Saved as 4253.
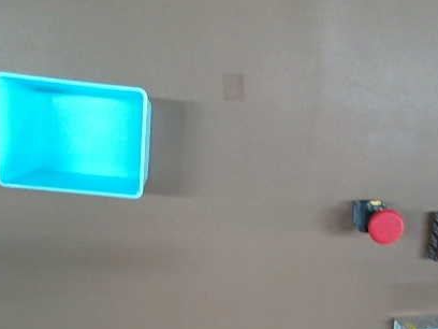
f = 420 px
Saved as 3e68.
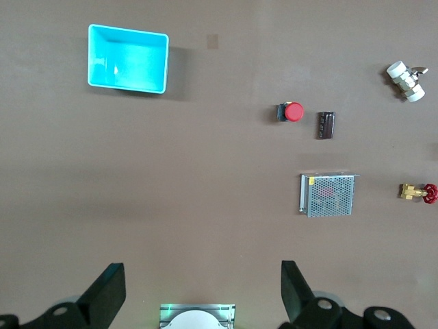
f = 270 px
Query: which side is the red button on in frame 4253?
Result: right
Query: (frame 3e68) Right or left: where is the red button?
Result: right
